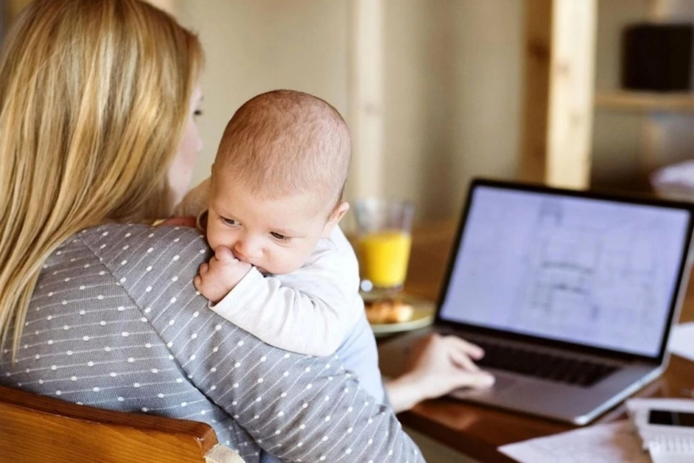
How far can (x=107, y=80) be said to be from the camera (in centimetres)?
96

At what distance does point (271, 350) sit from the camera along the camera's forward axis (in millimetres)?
837

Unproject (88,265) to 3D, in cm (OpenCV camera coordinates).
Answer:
(-25, 3, 88)

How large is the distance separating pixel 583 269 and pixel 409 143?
2.53 m

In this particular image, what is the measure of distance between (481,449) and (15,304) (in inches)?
21.9

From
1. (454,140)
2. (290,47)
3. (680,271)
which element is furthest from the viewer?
(454,140)

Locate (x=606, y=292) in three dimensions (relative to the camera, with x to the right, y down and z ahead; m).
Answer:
(0.41, 0.10, 1.42)

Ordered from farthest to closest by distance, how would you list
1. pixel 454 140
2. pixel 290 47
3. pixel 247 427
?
1. pixel 454 140
2. pixel 290 47
3. pixel 247 427

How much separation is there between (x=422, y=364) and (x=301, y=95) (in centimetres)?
53

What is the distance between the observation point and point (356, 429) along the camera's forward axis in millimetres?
855

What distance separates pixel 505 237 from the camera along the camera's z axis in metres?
1.54

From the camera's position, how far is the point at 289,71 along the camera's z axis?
3.43 metres

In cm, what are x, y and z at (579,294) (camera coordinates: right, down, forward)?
(37, 10, 145)

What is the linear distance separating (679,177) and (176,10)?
1847 millimetres

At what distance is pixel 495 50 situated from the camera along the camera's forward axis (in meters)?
4.11

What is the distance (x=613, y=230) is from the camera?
4.74 ft

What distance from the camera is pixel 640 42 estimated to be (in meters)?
3.61

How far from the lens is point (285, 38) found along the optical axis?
11.2 ft

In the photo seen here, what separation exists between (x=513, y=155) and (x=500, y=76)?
0.39 metres

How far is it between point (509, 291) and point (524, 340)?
92 millimetres

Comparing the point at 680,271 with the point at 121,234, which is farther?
the point at 680,271

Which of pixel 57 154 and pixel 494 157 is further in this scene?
pixel 494 157

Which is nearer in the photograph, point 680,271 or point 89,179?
point 89,179
